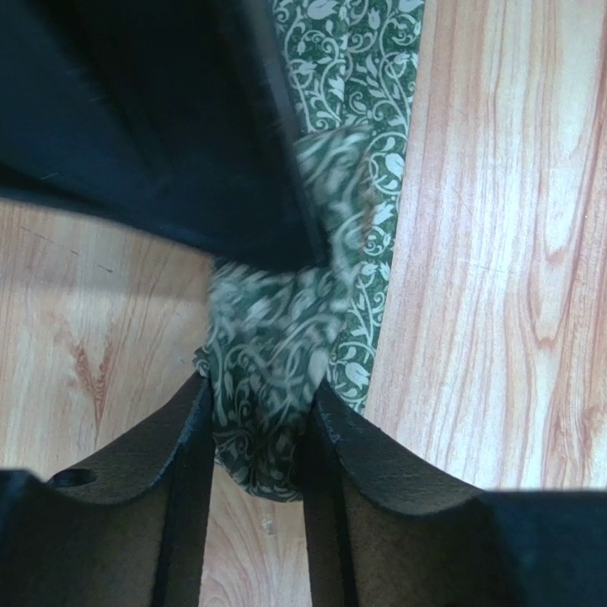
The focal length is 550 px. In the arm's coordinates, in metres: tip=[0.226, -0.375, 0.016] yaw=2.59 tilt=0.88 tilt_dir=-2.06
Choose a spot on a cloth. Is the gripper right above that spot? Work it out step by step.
Cloth: pixel (349, 40)
Going straight down, the gripper lands at: (258, 378)
Error right in the image ≈ 0.024 m
Error up in the image ≈ 0.095 m
Image right, in the arm's axes = (cos(yaw), sin(yaw)) = (cos(2.59), sin(2.59)) = (-0.852, 0.524)
Image up, in the arm's axes = (-sin(yaw), cos(yaw)) = (-0.524, -0.852)
Move = error right × image right + error up × image up = 0.024 × (-0.852, 0.524) + 0.095 × (-0.524, -0.852) = (-0.070, -0.068) m
Target = tip + move = (0.226, -0.375) + (-0.070, -0.068) = (0.156, -0.443) m
Length of the move = √((-0.070)² + (-0.068)²) = 0.098 m
Lined up (within 0.02 m)? 0.098 ≥ 0.02, so no
